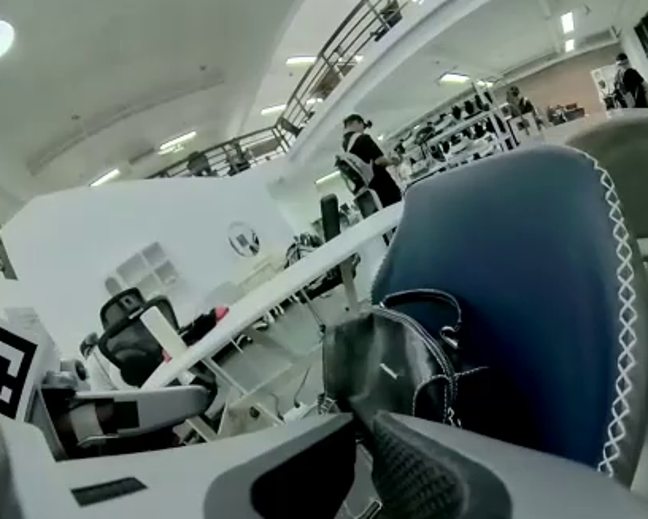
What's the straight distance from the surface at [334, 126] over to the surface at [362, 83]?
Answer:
about 110.9 centimeters
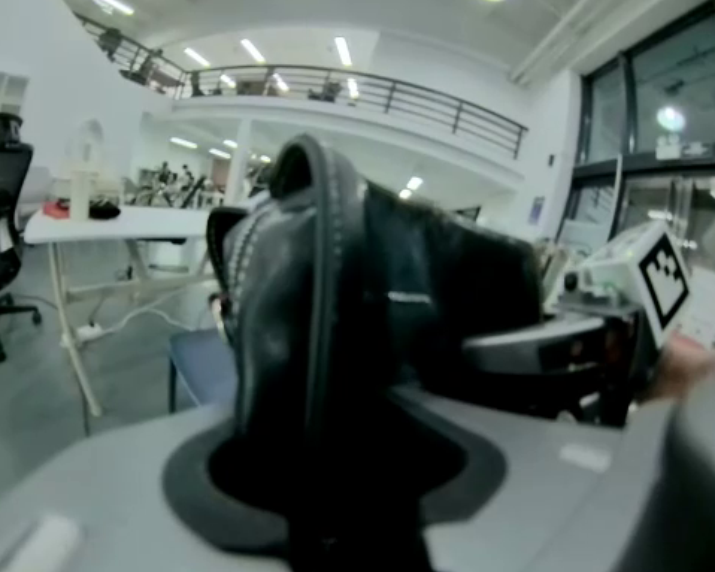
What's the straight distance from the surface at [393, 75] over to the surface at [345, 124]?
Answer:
about 143.0 centimeters
